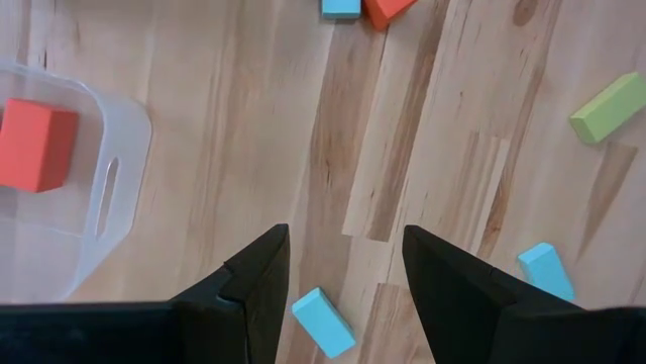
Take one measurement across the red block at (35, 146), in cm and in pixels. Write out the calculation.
Real size: about 6.3 cm
Opposite edges: (25, 190), (45, 103)
Size in pixels = sqrt((45 - 25)^2 + (190 - 103)^2) = 89 px
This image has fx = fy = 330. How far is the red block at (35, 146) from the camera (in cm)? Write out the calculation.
Distance = focal length * real size / size in pixels = 330 * 6.3 / 89 = 23.4 cm
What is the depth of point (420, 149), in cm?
28.7
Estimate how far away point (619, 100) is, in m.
0.279
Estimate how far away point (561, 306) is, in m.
0.058
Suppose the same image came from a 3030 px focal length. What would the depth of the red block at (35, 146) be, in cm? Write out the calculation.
Distance = focal length * real size / size in pixels = 3030 * 6.3 / 89 = 214.5 cm
